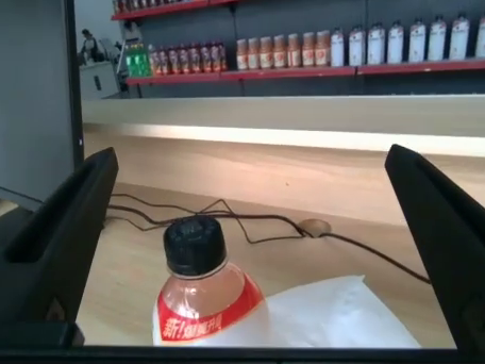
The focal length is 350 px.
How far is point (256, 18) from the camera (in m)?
1.954
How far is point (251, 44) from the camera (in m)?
1.821
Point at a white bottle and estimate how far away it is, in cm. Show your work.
Pixel: (438, 27)
Opposite edges: (435, 60), (439, 15)
Size in pixels = √((439 - 435)² + (60 - 15)²) = 45 px
Physical size ≈ 18.9 cm
Depth = focal length · physical size / size in pixels = 350 · 18.9 / 45 = 147.0 cm
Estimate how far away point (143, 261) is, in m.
0.462
